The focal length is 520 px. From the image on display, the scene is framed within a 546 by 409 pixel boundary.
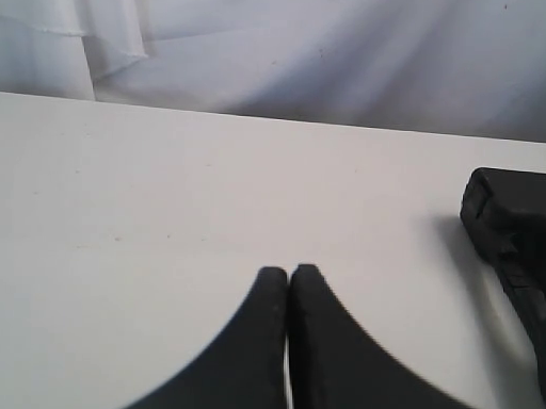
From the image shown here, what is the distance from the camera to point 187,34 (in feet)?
2.705

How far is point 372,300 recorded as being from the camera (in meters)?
0.404

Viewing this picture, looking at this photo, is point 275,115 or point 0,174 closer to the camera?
point 0,174

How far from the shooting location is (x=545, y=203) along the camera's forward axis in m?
0.429

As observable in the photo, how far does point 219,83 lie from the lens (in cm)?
85.6

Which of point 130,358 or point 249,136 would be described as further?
point 249,136

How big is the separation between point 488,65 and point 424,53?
0.354 ft

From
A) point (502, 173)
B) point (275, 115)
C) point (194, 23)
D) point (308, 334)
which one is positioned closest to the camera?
point (308, 334)

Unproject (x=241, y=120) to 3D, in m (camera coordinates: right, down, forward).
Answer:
(-0.041, -0.109, 0.682)

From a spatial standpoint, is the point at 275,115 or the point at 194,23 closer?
the point at 194,23

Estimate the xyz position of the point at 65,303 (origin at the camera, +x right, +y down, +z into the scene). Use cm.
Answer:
(-14.9, 7.0, 38.6)

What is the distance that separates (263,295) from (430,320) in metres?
0.320

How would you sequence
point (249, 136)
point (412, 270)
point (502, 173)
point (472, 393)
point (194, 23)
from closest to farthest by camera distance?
point (472, 393)
point (412, 270)
point (502, 173)
point (249, 136)
point (194, 23)

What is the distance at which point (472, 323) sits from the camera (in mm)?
390

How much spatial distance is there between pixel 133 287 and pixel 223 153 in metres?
0.232

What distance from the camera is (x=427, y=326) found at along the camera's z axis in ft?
1.260

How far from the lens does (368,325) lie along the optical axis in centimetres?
38.2

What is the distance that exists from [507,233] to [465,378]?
5.21 inches

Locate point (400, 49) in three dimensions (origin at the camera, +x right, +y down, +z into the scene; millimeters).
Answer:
(203, -247, 825)

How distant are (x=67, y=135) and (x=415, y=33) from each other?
534 mm

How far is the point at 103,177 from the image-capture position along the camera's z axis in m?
0.538

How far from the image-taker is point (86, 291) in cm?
39.7

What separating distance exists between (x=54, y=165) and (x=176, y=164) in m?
0.123
